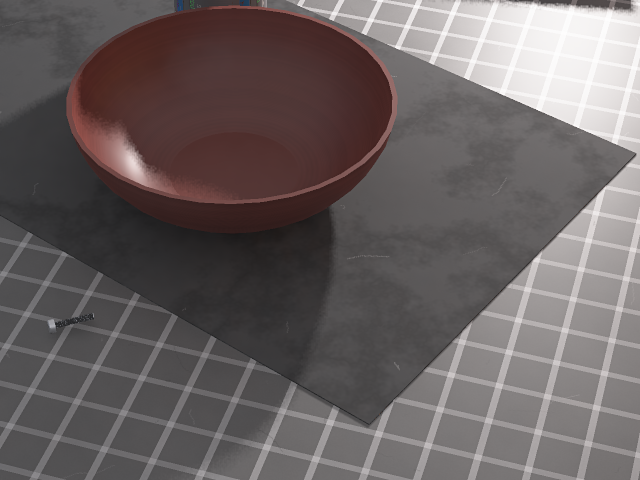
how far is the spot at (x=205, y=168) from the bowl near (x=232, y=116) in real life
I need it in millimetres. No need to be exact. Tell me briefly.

It's about 51 millimeters.

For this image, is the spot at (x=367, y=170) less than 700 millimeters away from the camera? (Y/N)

N

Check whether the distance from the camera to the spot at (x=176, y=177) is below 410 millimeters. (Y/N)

N

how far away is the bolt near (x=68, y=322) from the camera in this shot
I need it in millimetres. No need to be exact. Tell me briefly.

About 875 millimeters from the camera.

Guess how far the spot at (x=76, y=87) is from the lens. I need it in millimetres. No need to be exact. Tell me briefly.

Estimated at 945 millimeters.

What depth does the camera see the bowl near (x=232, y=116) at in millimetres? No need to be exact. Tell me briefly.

1011 millimeters or so.

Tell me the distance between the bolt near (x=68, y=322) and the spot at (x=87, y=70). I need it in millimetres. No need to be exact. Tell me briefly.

I get 169 millimeters.

